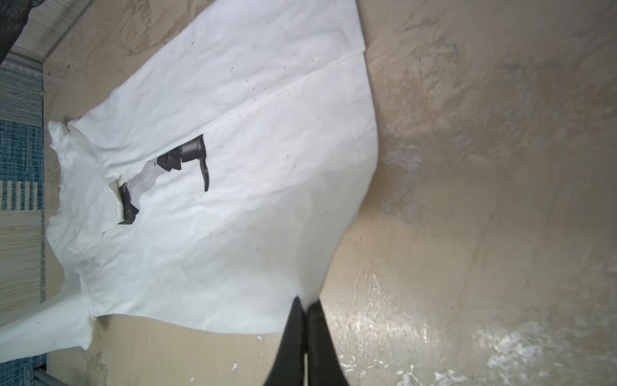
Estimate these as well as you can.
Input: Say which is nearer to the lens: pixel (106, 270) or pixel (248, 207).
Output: Pixel (248, 207), I think.
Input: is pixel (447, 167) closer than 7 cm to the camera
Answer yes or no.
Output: No
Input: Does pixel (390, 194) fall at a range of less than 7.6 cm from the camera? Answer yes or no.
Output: No
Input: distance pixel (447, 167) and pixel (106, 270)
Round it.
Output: Approximately 51 cm.
